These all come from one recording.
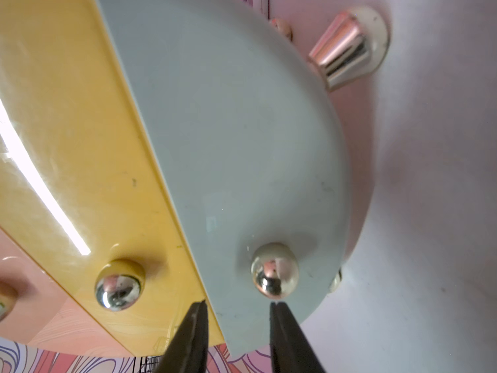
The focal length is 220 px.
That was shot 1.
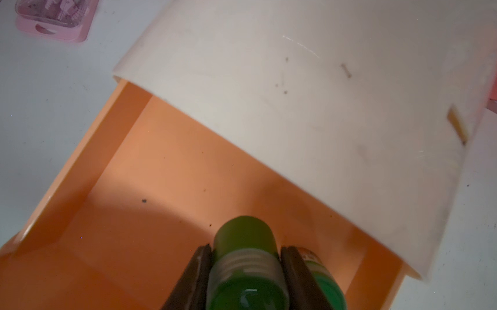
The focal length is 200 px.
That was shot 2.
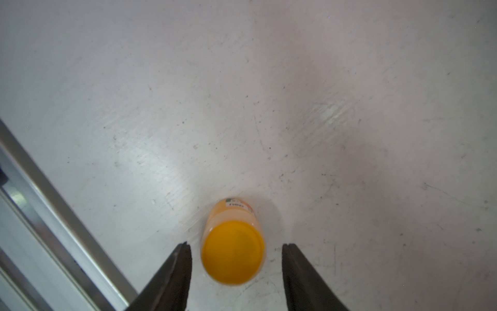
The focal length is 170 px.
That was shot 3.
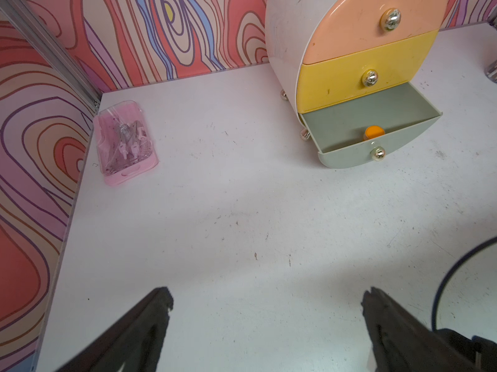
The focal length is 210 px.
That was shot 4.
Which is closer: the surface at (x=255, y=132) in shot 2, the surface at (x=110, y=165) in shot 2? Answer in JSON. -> {"answer": "surface at (x=255, y=132) in shot 2"}
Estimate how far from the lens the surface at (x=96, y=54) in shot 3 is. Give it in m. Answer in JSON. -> {"answer_m": 0.112}
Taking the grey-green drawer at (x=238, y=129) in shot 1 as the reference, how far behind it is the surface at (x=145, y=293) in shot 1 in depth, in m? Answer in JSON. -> {"answer_m": 0.047}
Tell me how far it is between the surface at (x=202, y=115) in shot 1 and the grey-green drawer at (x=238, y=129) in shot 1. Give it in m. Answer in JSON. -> {"answer_m": 0.012}
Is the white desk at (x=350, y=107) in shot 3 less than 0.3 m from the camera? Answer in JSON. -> {"answer": true}
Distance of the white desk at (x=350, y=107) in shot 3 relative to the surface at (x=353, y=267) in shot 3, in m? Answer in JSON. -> {"answer_m": 0.109}
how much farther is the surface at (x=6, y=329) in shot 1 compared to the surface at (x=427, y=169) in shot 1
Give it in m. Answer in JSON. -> {"answer_m": 0.039}
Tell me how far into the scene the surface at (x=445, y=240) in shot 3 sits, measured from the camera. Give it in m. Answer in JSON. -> {"answer_m": 0.133}
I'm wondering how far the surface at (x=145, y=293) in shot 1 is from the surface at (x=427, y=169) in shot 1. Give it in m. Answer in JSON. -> {"answer_m": 0.144}
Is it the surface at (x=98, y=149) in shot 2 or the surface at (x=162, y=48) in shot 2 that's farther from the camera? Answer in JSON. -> {"answer": "surface at (x=98, y=149) in shot 2"}
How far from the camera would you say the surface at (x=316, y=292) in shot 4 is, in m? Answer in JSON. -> {"answer_m": 0.310}
